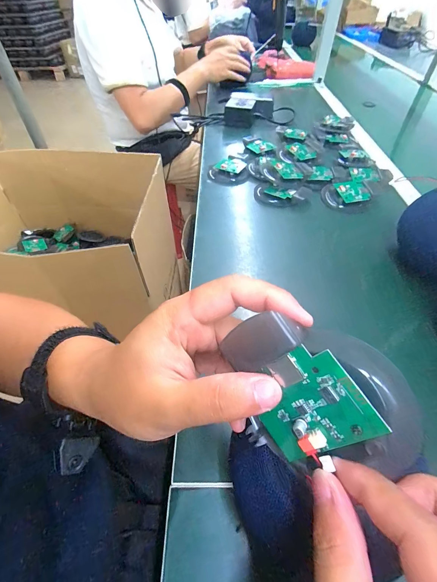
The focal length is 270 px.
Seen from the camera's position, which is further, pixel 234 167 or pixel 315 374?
pixel 234 167

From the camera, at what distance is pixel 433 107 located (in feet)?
3.367

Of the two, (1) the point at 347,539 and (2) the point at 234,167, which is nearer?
(1) the point at 347,539

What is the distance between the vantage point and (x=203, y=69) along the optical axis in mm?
899

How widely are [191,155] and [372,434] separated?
1146 mm

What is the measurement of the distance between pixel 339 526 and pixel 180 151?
47.31 inches

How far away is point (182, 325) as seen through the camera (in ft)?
0.520

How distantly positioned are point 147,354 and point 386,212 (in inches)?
19.99

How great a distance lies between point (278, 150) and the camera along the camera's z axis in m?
0.623

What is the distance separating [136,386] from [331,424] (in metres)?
0.107

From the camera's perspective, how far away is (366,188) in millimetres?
518

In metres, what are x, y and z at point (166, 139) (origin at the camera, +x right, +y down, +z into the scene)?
(-0.205, -0.593, 1.074)

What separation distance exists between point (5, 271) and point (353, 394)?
1.913ft

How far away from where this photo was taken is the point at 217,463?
0.254m

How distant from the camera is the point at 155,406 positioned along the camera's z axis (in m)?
0.152

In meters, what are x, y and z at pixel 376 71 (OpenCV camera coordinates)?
(0.950, -1.321, 1.648)

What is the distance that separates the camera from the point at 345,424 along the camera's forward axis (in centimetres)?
13.4

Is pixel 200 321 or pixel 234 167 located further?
pixel 234 167

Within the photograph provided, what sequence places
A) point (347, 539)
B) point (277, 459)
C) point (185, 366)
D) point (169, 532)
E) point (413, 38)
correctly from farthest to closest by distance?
point (413, 38) > point (277, 459) > point (169, 532) > point (185, 366) > point (347, 539)

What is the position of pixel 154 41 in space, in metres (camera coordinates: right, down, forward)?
(-0.218, -0.847, 0.930)

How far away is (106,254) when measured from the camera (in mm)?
517

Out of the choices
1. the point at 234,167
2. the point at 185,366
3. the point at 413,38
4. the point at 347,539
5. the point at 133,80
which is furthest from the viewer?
the point at 413,38
